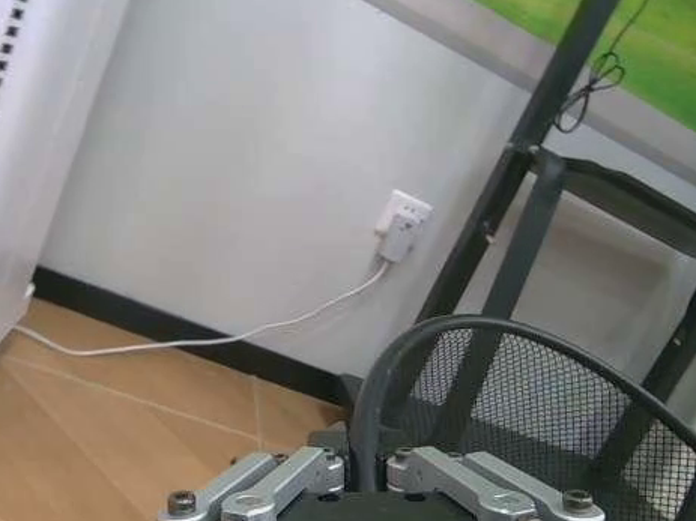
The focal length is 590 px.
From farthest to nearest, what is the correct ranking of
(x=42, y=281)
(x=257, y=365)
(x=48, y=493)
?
(x=257, y=365)
(x=42, y=281)
(x=48, y=493)

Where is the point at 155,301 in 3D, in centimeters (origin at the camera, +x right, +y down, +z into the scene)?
(-35.1, 7.4, 106.3)

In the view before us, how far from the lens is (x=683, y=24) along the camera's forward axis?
1.124 meters

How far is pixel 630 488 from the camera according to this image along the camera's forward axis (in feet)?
4.047

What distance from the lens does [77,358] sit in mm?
895

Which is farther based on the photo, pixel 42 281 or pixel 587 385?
pixel 587 385

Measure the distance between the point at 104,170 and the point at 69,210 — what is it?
3.62 inches

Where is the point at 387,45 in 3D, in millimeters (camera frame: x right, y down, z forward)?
(65, -363, 1034)

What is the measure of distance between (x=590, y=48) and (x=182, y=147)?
67.3 centimetres

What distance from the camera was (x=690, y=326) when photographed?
116.5 cm

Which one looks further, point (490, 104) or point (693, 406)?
point (693, 406)

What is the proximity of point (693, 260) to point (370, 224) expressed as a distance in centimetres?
69.8

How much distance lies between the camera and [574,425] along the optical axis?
1.308m

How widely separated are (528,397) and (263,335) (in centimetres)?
58.9

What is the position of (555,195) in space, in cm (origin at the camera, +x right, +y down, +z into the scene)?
(29.8, -9.2, 87.3)

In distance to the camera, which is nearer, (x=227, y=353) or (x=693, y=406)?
(x=227, y=353)

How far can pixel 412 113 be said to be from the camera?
42.13 inches

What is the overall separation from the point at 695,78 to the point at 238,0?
2.789 ft

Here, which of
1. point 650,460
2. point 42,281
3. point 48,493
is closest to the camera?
point 48,493

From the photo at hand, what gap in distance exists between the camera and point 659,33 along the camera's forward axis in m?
1.119

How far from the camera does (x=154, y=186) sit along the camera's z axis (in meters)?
1.018

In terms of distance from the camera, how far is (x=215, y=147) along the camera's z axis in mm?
1022

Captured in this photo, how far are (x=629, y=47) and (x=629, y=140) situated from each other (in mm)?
166
